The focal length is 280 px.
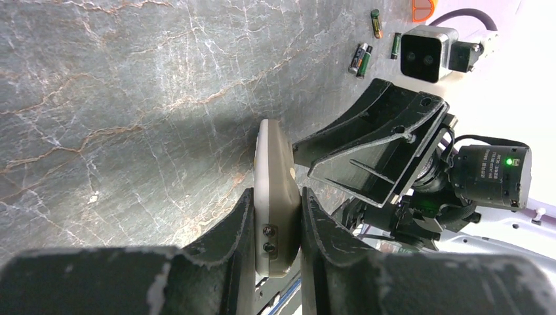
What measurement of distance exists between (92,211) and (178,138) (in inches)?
2.30

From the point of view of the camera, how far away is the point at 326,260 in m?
0.06

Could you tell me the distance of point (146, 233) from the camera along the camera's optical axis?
0.17 metres

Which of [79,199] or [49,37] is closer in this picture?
[49,37]

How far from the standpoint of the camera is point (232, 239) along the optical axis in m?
0.08

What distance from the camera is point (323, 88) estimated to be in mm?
308

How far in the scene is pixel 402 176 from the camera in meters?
0.24

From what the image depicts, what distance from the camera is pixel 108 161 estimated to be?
0.455 ft

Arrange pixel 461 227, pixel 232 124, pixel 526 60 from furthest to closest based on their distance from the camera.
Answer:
pixel 526 60
pixel 461 227
pixel 232 124

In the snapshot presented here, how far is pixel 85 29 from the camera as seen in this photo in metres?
0.12

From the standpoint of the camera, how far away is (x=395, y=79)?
54.8 centimetres

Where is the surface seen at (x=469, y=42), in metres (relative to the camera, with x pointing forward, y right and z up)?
(0.233, 0.156, 0.096)

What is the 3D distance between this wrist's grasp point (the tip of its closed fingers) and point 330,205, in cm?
28.9

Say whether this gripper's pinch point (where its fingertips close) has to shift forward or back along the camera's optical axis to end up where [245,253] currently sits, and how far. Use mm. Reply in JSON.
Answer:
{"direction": "back", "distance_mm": 59}

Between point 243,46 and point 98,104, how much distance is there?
0.10 m

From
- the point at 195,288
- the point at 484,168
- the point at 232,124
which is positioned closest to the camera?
the point at 195,288

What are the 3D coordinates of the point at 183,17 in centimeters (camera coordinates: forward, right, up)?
(15.1, -5.3, 7.6)

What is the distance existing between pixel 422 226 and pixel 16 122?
390 millimetres

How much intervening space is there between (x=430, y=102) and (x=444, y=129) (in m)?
0.03

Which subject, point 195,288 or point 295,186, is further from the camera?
point 295,186

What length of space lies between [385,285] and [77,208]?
14.6 centimetres

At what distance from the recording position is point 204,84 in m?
0.17

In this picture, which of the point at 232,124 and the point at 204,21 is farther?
the point at 232,124

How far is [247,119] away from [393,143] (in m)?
0.12

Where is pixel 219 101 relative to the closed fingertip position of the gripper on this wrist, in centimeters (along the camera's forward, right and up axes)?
(3.9, -4.0, 5.6)

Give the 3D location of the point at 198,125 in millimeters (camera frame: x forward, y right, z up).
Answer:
(180, -53, 21)

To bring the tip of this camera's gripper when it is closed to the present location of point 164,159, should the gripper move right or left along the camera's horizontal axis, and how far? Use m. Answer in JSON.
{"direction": "left", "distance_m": 0.067}
